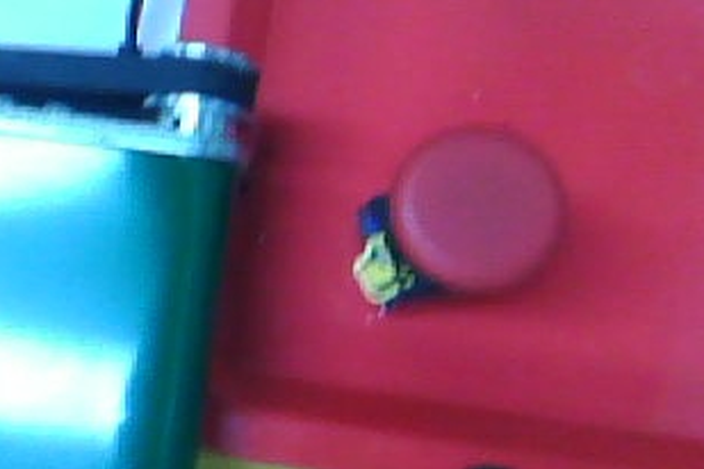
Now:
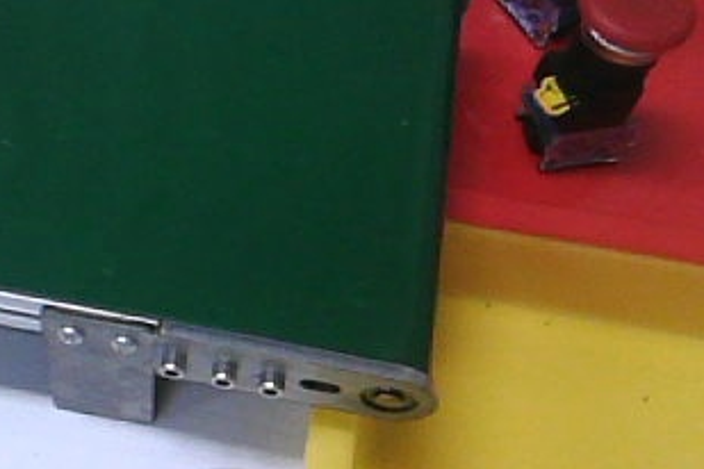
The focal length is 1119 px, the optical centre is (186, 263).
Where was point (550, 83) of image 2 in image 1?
[377, 247]
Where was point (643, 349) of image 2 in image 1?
out of view
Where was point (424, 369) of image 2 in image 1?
out of view
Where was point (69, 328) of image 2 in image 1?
out of view
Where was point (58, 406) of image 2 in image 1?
out of view
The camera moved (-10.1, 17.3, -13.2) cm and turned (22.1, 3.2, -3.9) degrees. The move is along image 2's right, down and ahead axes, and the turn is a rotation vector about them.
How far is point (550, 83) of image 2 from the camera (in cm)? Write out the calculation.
In image 1: (377, 247)
Lens distortion: small
Without the rotation = (377, 247) rotated by (-22.1, -3.2, 3.9) degrees = (309, 709)
Parallax in y = 709 - 83 = 626 px
Pixels from centre = 709 - 263 = 446 px
Depth = (focal length * move down - pixels from centre * move ahead) / parallax = (1119 * 17.3 - 446 * (-13.2)) / 626 = (19358.7 - (-5887.2)) / 626 = 25245.9 / 626 = 40.3 cm
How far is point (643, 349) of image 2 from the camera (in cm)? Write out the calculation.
In image 1: out of view, so can't triangulate
Depth ≈ 39.5 cm
